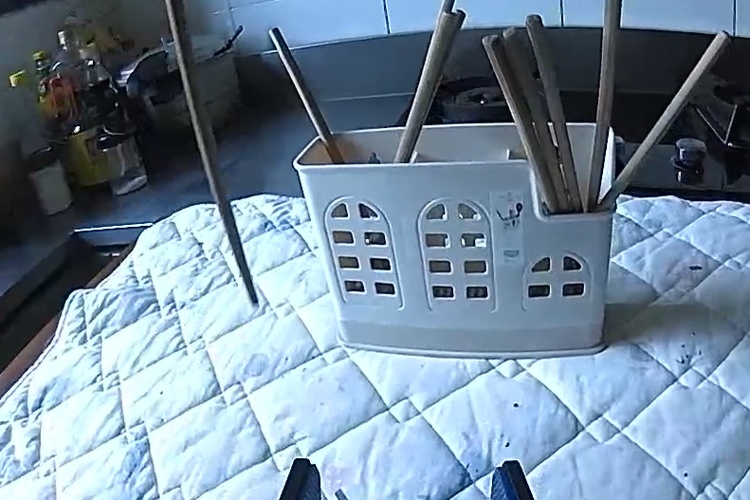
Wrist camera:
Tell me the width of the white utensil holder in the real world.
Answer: Approximately 18.5 cm.
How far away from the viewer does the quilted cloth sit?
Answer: Approximately 30.0 cm.
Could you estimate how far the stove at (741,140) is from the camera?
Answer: Approximately 68.4 cm.
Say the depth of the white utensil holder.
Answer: Approximately 35.8 cm.
